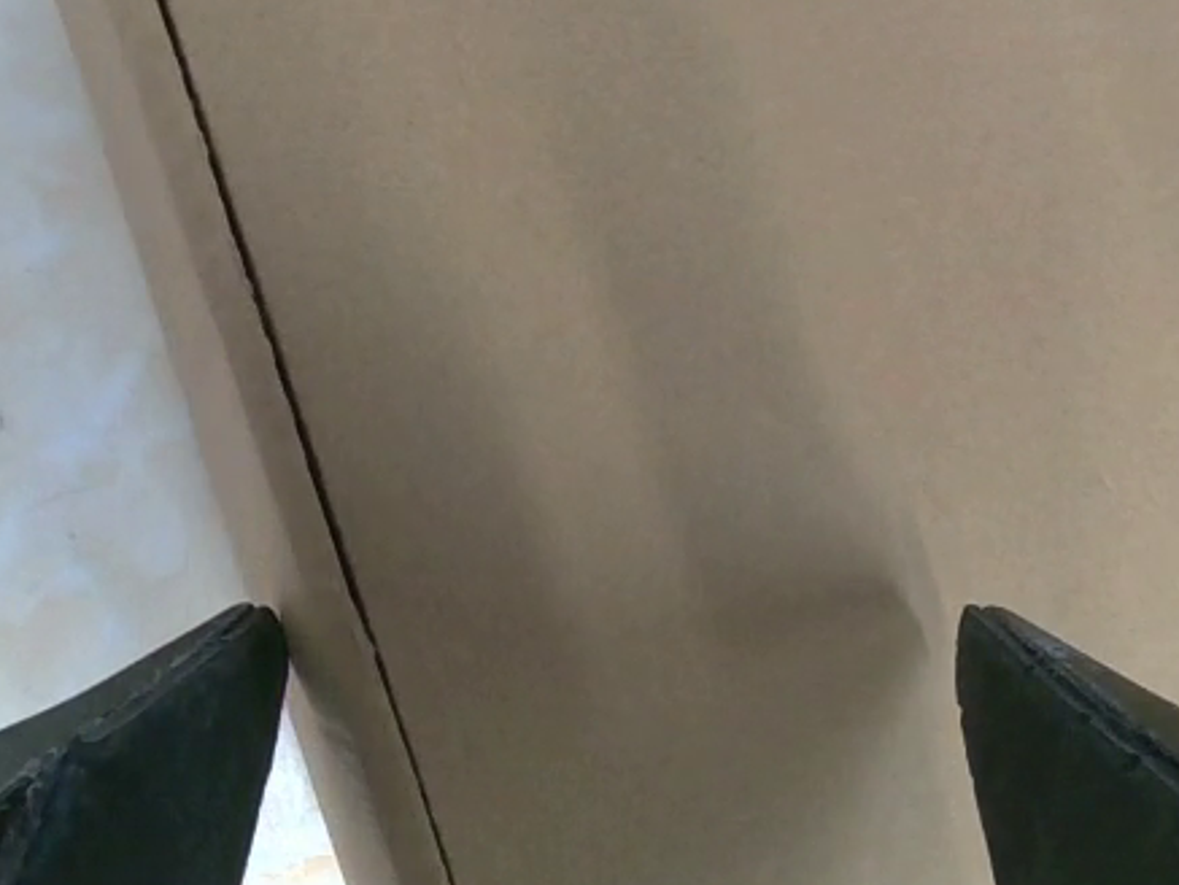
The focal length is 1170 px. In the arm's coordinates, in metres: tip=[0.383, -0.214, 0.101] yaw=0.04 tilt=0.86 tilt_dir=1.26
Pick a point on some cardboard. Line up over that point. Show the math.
Cardboard: pixel (810, 225)
Where the gripper would land: (617, 640)
Error right in the image: about 0.026 m
Error up in the image: about 0.053 m
Image right, in the arm's axes = (cos(yaw), sin(yaw)) = (cos(0.04), sin(0.04)) = (0.999, 0.040)
Image up, in the arm's axes = (-sin(yaw), cos(yaw)) = (-0.040, 0.999)
Move = error right * image right + error up * image up = 0.026 * (0.999, 0.040) + 0.053 * (-0.040, 0.999) = (0.024, 0.054) m
New position = tip + move = (0.383, -0.214) + (0.024, 0.054) = (0.407, -0.160) m
Distance to move = sqrt(0.024^2 + 0.054^2) = 0.059 m
Lined up already (within 0.02 m)? 0.059 >= 0.02, so no
